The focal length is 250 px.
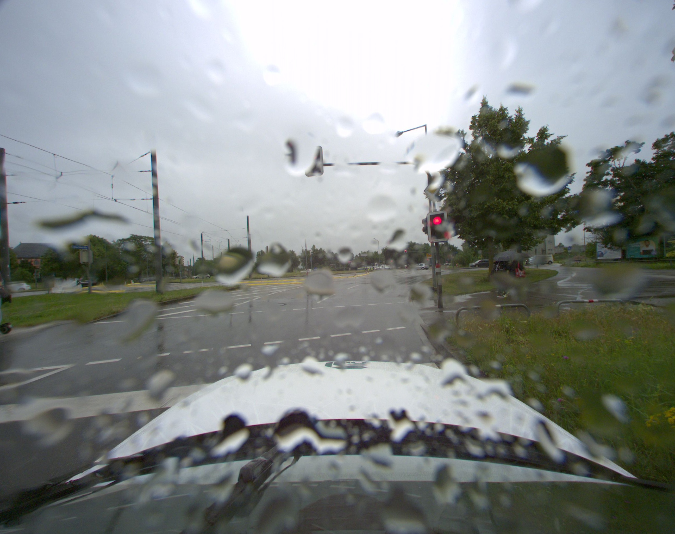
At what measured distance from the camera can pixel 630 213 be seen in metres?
32.5

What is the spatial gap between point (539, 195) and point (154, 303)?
19.8 meters

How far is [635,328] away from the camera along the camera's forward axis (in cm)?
393

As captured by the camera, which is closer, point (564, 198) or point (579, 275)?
point (579, 275)

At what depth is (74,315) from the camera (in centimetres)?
814

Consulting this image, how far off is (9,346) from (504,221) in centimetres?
2051

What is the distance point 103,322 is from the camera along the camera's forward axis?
7451mm

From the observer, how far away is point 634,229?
105 feet

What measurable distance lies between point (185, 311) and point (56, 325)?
10.4ft

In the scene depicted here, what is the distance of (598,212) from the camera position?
36.8 metres

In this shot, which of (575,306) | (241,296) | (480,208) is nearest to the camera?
(575,306)

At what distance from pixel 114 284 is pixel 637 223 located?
105267 mm

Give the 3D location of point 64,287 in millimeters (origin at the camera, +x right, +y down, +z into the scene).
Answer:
(-25155, 2009, 22875)

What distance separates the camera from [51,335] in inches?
244

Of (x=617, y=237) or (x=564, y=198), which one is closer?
(x=564, y=198)

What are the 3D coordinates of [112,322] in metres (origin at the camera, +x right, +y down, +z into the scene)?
(-6.87, 1.66, 7.54)

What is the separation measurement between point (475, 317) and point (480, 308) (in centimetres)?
23

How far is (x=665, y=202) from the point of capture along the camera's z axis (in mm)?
29737

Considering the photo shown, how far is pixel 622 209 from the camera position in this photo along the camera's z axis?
3398 cm

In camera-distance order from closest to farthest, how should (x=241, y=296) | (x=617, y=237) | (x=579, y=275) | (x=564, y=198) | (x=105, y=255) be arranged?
(x=241, y=296) < (x=579, y=275) < (x=564, y=198) < (x=617, y=237) < (x=105, y=255)

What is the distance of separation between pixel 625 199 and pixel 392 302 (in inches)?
1801

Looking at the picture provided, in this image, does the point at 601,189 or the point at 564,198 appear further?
the point at 601,189

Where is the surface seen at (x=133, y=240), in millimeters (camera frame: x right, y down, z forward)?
(-59225, -6919, 71780)
